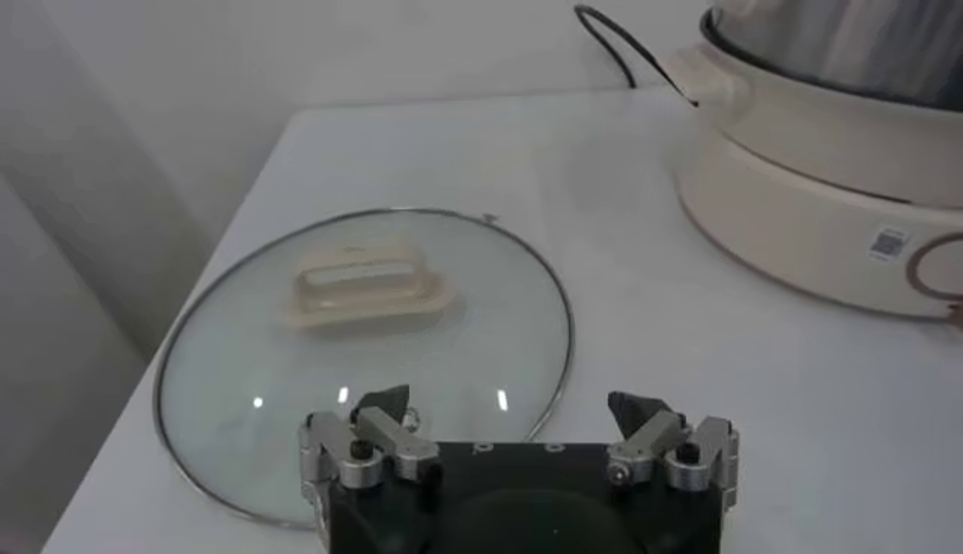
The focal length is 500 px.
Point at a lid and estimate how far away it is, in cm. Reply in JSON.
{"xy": [396, 297], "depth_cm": 32.7}
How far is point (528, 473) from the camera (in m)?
0.150
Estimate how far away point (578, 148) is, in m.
0.545
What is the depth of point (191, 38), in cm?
57.2
